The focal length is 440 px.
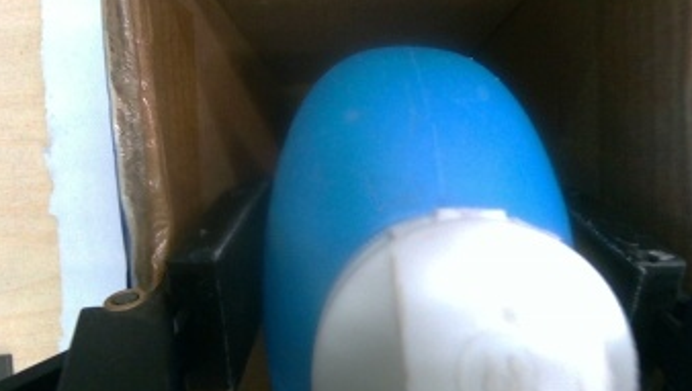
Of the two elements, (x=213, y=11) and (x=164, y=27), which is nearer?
(x=164, y=27)

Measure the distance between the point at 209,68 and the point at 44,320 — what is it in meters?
0.218

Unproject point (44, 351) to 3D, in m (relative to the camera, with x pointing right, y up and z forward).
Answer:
(-0.167, -0.086, 0.247)

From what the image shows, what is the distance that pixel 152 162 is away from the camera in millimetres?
75

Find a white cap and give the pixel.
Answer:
(478, 332)

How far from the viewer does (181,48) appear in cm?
8.9

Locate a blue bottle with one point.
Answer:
(416, 205)

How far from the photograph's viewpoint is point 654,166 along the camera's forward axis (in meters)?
0.083

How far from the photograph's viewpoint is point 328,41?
152mm

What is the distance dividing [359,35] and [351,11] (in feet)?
0.078

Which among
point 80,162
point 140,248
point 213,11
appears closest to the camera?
point 140,248

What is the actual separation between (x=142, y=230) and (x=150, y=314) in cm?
1.2

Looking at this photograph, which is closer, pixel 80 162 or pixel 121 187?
pixel 121 187

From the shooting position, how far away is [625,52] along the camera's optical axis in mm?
87

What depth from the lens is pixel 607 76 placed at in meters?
0.093

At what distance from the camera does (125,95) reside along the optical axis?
0.071m

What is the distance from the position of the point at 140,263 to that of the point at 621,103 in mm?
95

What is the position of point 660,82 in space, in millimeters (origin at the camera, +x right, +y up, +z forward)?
(58, 21, 79)

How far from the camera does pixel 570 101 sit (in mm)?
108
